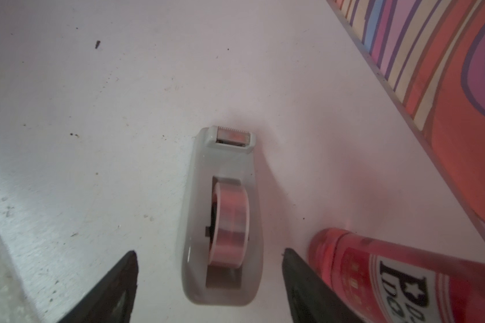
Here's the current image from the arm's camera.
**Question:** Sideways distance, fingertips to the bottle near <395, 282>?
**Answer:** Right: 4.0 in.

